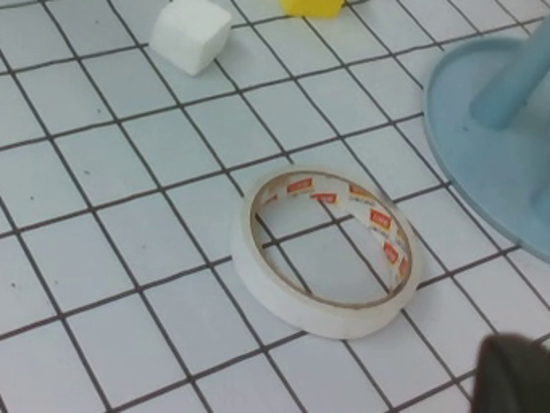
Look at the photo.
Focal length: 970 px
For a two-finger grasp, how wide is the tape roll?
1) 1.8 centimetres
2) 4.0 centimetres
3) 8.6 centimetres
3) 8.6 centimetres
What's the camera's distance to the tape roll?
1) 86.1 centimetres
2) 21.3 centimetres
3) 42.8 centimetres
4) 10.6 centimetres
3) 42.8 centimetres
